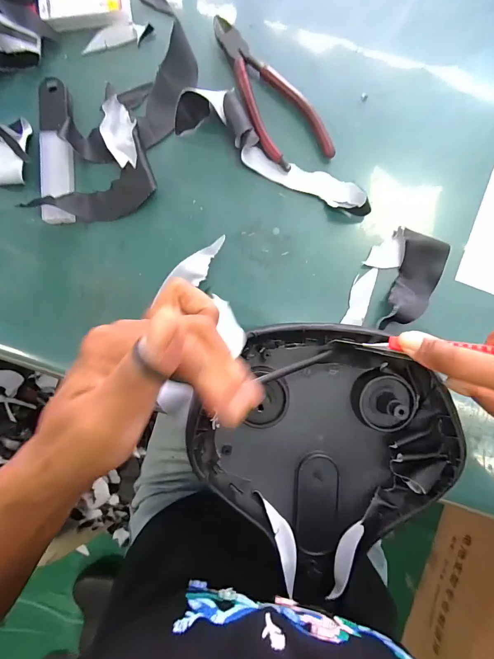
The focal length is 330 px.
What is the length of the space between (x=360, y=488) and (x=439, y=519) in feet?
3.316

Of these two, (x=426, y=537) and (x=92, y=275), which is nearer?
(x=92, y=275)

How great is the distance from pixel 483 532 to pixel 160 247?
1.016m

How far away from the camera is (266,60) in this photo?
0.297 meters

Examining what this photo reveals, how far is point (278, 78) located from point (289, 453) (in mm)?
322

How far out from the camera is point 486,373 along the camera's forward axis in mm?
162

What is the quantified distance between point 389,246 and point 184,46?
26.1 centimetres

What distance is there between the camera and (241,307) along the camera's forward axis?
285 millimetres

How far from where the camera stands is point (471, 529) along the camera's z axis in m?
0.847

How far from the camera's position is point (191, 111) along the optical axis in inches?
11.53

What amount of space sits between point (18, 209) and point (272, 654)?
37.0 centimetres

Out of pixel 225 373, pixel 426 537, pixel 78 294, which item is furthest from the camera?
pixel 426 537

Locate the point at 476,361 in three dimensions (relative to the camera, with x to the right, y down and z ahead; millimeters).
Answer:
(116, 16, 165)

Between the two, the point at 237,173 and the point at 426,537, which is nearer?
the point at 237,173

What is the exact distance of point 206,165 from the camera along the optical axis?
0.299 m

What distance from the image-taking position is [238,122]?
0.937 ft

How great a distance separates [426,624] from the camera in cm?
87.6

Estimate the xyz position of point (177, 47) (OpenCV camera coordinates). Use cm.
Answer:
(-6.3, -25.7, 29.7)

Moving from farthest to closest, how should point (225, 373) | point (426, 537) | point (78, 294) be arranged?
point (426, 537)
point (78, 294)
point (225, 373)

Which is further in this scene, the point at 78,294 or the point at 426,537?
the point at 426,537

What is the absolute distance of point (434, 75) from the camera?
12.01 inches

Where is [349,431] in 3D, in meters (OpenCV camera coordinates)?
(0.076, 0.075, 0.243)

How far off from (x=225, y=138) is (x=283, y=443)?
0.881ft
